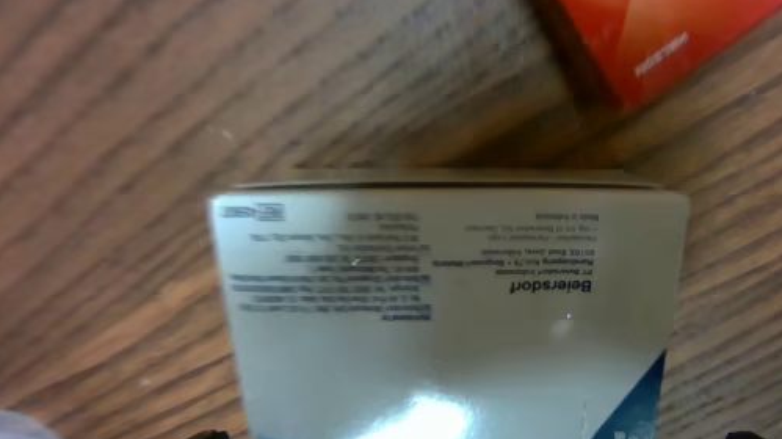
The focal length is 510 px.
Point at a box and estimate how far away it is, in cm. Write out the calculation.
Location: (441, 384)
Endpoints: (237, 364), (663, 364)
Apparent size = 663 − 237 = 426 px
Real size ≈ 7.8 cm
Depth = focal length × real size / apparent size = 510 × 7.8 / 426 = 9.3 cm
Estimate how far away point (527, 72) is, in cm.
11.0
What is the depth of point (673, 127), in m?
0.112
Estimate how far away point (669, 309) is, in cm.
8.9
